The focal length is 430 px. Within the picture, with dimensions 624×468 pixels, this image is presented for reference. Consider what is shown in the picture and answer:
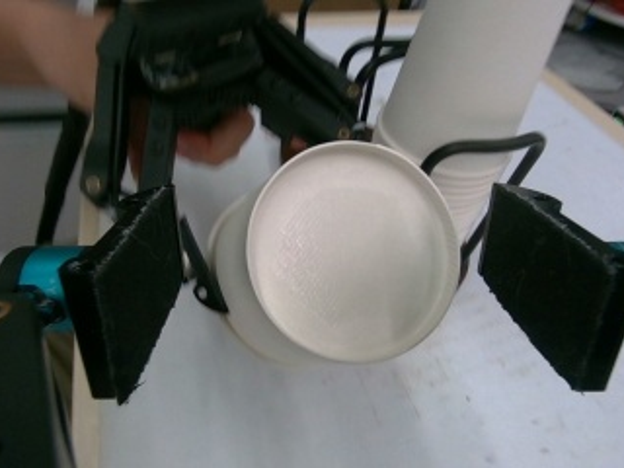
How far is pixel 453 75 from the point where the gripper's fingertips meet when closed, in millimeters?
121

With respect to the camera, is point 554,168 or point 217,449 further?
point 554,168

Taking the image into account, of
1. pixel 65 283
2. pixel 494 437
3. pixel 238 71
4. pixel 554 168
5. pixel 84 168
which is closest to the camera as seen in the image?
pixel 65 283

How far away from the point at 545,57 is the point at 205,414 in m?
0.238

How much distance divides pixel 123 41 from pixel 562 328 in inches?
6.59

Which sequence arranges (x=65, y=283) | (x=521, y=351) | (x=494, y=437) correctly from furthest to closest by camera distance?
1. (x=521, y=351)
2. (x=494, y=437)
3. (x=65, y=283)

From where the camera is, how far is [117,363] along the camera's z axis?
0.073 metres

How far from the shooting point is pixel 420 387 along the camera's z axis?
24.9 centimetres

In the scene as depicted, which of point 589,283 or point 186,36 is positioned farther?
point 186,36

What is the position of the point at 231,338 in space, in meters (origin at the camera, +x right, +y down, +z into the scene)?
(-0.049, 0.063, 0.255)

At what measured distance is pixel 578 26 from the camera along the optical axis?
2490 mm

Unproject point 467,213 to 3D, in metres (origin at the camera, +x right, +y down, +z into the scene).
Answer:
(0.087, -0.011, 0.241)

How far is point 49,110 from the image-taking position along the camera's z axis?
1305 millimetres

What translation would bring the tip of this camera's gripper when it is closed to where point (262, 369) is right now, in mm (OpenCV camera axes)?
(-34, 72, 132)

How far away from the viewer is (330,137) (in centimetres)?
17.9

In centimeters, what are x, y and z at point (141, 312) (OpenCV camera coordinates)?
(-3.3, 1.5, 8.2)

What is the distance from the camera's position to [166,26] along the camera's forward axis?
0.155 meters

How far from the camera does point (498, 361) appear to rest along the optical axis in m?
0.265

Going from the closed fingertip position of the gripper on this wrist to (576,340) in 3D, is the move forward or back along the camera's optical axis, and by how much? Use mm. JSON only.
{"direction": "back", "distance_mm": 37}

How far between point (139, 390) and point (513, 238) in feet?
0.694

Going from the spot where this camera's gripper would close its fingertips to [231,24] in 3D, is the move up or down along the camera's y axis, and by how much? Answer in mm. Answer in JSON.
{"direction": "up", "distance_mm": 90}

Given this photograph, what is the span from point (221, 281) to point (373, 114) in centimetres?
33.2

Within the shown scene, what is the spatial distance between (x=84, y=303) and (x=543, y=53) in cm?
19.9

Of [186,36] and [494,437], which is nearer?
[186,36]

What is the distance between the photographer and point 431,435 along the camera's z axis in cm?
23.1

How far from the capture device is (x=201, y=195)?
33.2 cm

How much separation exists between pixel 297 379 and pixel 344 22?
51.2 cm
